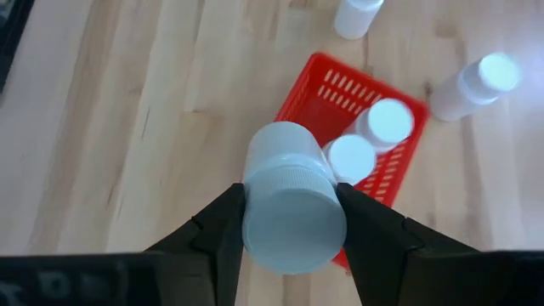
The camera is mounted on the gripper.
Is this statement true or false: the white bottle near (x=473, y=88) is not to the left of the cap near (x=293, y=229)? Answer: true
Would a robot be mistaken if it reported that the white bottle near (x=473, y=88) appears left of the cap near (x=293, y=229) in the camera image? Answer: yes
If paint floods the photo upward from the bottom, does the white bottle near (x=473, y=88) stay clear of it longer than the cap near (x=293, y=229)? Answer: yes
